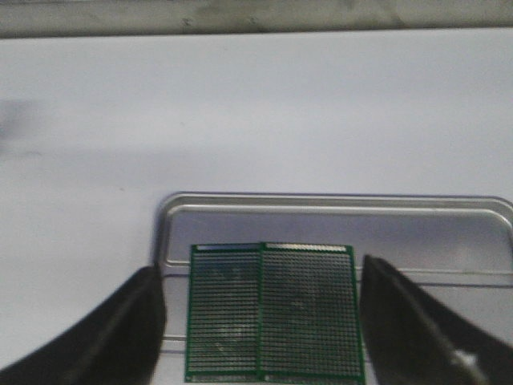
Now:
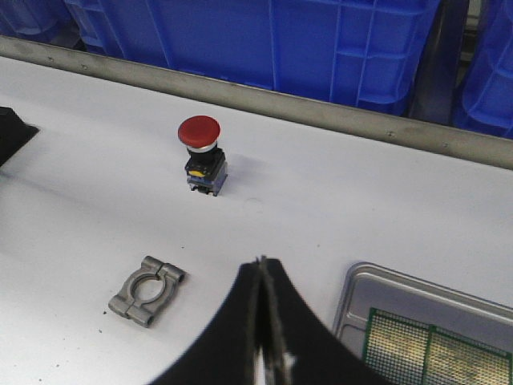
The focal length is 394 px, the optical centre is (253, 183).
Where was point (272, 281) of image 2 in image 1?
on the gripper
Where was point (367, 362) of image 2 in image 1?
[194, 312]
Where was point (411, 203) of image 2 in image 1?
[225, 103]
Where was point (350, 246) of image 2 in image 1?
[160, 178]
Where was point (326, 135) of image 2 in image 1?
[112, 43]
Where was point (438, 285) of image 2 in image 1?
[261, 193]
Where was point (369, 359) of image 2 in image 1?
[196, 309]
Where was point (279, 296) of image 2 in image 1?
on the gripper
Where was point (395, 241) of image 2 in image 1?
[212, 156]
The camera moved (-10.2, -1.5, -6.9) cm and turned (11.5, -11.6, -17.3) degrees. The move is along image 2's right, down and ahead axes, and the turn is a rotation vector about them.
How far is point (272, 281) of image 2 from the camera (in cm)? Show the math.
In image 1: it moves with the camera, so can't triangulate
Depth ~ 9.7 cm
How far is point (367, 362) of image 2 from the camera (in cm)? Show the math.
In image 1: (194, 312)
Lens distortion: small
Without the rotation = (194, 312) rotated by (-11.5, 11.6, 17.3) degrees = (221, 389)
Shift in x = 221 - 367 = -146 px
Pixels from centre = 221 - 253 = -32 px
Depth = (focal length * move right - pixels from centre * move ahead) / shift = (394 * (-10.2) - (-32) * (-6.9)) / (-146) = (-4018.8 - 220.8) / (-146) = -4239.6 / (-146) = 29.0 cm
